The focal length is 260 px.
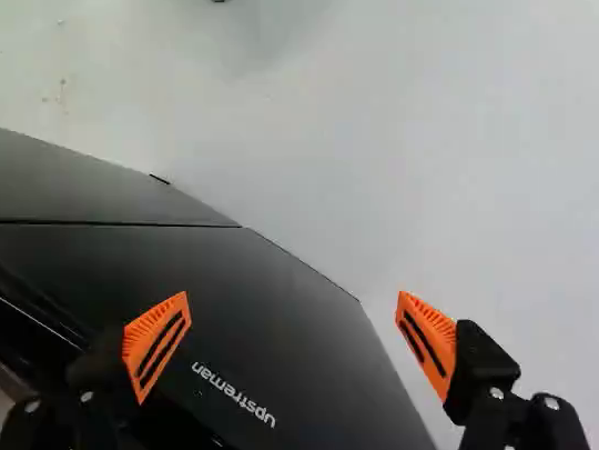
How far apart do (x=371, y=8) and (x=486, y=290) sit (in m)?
1.018

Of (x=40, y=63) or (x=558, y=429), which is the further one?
(x=40, y=63)

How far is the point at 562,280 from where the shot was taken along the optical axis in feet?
2.805

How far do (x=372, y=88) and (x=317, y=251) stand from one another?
1.901 feet

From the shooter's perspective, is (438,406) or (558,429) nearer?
(558,429)

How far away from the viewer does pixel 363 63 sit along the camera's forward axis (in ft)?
3.042

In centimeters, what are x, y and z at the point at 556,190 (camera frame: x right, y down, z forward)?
(82.9, -11.0, 86.9)

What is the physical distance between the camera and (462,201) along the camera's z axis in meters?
0.889

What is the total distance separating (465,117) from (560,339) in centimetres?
79.1

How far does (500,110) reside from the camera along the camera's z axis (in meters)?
0.890

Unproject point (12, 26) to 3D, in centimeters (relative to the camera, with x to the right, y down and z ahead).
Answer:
(-119.0, -82.7, 104.7)

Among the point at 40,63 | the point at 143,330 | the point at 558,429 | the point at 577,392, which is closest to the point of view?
the point at 558,429

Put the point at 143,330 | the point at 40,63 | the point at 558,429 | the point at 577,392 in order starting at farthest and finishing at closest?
1. the point at 40,63
2. the point at 577,392
3. the point at 143,330
4. the point at 558,429

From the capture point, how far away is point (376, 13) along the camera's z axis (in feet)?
3.047

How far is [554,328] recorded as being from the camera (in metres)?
0.850

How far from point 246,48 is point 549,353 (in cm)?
145.6

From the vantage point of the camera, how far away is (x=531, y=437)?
0.317 feet

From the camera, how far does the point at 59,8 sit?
1028 millimetres

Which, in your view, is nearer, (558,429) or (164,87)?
(558,429)

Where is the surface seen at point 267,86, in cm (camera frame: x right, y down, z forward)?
(-11.1, -48.5, 95.2)

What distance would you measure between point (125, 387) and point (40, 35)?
157.6 centimetres

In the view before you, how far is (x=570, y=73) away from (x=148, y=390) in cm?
134.4

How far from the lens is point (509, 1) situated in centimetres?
89.7
